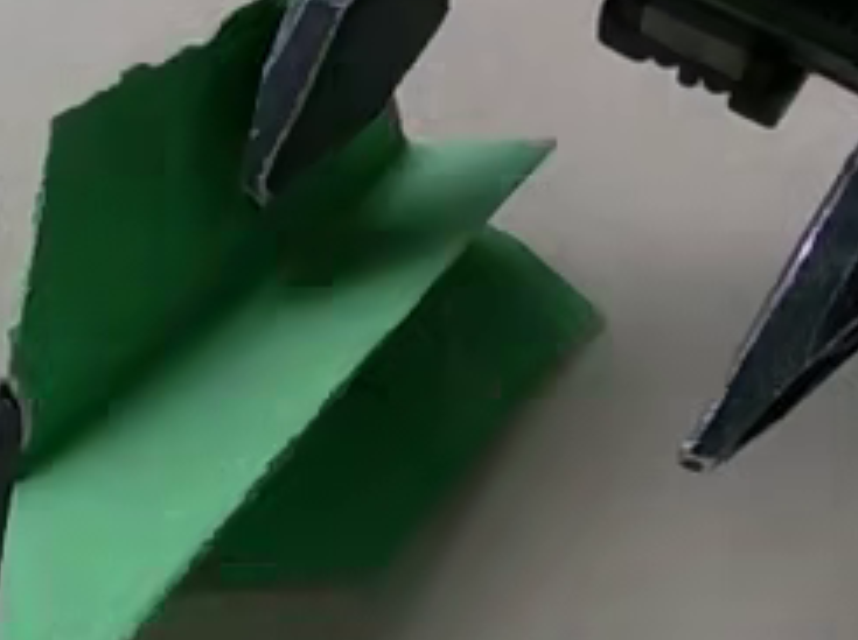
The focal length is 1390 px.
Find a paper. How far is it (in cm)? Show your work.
Location: (197, 326)
Endpoints: (54, 138), (347, 574)
Size in the image = sqrt((347 - 54)^2 + (574 - 138)^2) = 525 px
Real size: about 7.6 cm
Distance = focal length * real size / size in the image = 1390 * 7.6 / 525 = 20.1 cm
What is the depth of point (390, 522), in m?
0.21
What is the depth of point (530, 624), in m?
0.21
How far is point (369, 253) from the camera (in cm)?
22.1
